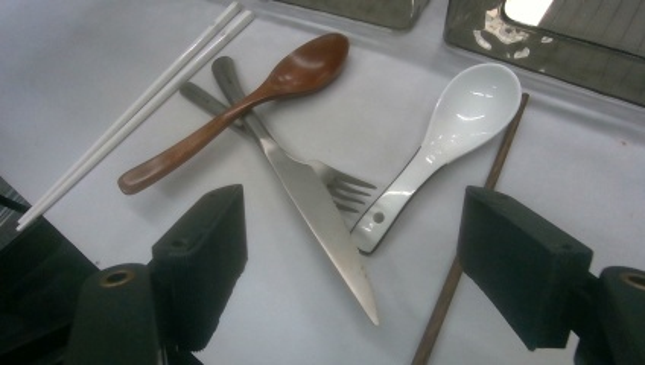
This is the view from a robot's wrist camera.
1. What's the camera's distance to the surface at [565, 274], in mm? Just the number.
65
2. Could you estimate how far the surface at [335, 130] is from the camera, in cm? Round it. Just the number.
22
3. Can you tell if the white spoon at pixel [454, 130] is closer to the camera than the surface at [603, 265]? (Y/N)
N.
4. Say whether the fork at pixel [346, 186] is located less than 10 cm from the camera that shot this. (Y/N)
N.
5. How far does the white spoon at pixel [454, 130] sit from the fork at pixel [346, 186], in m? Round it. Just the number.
0.07
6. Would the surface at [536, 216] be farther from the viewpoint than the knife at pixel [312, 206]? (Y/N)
N.
